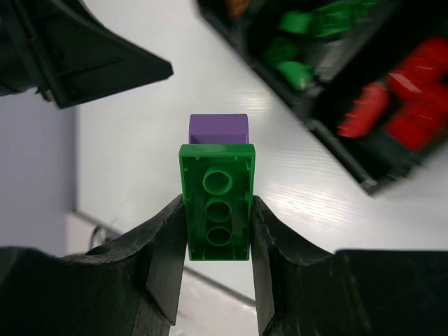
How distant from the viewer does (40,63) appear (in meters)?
0.19

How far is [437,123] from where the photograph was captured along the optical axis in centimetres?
23.8

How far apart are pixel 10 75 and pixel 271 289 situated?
0.24m

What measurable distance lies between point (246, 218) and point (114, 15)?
0.60 metres

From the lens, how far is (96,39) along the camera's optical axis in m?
0.20

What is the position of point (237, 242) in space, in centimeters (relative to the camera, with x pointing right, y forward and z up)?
(0.4, 14.3, -3.9)

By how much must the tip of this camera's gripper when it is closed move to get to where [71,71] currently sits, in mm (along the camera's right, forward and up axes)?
(-109, 47, 88)

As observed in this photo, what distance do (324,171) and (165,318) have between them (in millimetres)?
299

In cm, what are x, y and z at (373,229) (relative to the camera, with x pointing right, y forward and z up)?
(17.1, 32.4, -7.4)

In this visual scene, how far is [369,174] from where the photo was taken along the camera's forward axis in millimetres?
278

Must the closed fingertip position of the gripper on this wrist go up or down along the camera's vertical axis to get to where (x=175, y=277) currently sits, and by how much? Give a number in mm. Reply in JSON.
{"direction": "down", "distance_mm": 26}

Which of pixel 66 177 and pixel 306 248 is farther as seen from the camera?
pixel 66 177

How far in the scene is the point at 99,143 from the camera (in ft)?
2.08

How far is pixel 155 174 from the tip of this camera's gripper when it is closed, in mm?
407

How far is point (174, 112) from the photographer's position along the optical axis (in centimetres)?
49.1

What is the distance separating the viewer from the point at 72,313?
0.147 ft

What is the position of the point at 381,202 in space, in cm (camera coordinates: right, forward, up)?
(17.6, 31.8, -4.2)

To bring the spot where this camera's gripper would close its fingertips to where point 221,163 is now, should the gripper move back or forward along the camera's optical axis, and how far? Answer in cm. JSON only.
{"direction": "back", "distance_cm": 2.7}

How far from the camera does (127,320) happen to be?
0.07 metres

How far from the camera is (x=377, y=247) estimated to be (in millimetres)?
324

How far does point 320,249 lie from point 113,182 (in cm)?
60.9

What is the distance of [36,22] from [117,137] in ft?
1.40

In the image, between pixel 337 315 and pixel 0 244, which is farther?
pixel 0 244

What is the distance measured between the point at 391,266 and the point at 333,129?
30.0 centimetres

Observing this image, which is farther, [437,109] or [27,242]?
[27,242]

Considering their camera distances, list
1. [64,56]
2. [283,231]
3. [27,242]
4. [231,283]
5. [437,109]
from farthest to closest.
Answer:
1. [27,242]
2. [231,283]
3. [437,109]
4. [64,56]
5. [283,231]

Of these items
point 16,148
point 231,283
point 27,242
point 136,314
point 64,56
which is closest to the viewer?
point 136,314
